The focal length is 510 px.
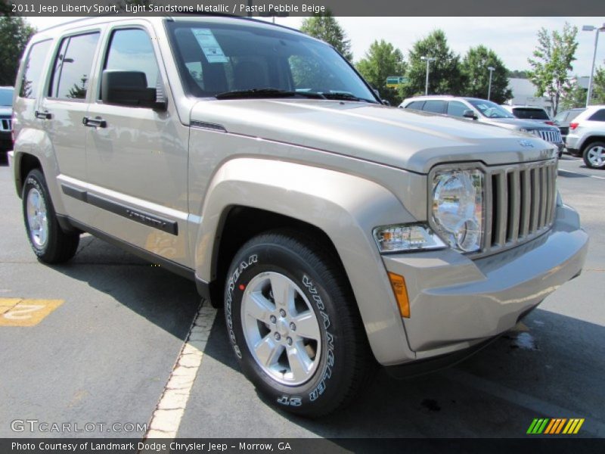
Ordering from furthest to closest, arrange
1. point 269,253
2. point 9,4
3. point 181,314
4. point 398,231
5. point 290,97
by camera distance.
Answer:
point 9,4 → point 181,314 → point 290,97 → point 269,253 → point 398,231

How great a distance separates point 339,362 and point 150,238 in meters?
1.57

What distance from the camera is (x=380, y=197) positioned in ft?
6.72

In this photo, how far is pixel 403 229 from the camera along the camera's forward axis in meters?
2.04

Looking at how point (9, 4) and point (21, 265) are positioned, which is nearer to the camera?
point (21, 265)

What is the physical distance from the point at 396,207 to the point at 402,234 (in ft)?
0.35

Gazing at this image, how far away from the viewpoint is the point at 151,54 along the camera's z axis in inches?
126

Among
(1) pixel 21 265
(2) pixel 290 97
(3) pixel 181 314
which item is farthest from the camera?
(1) pixel 21 265

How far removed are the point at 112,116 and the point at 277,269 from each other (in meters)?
1.76

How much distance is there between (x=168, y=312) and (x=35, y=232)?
194 cm

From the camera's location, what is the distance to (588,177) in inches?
491

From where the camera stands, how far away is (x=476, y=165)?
2.19 m

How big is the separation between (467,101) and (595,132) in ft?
14.7

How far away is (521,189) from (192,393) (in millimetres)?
1996

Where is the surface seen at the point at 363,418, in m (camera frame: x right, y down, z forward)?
(0.30, 0.96, 2.57)

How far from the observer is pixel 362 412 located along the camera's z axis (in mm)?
2621

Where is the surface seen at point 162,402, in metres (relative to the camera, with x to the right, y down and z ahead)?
(-0.73, 0.91, 2.68)

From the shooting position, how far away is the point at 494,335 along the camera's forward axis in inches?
86.6

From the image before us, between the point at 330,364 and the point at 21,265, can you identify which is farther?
the point at 21,265

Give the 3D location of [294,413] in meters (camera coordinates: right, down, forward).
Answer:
(-0.04, 0.92, 2.53)

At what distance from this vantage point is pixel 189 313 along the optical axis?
3.82 meters

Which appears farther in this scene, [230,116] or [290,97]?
[290,97]

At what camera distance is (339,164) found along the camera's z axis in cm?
217
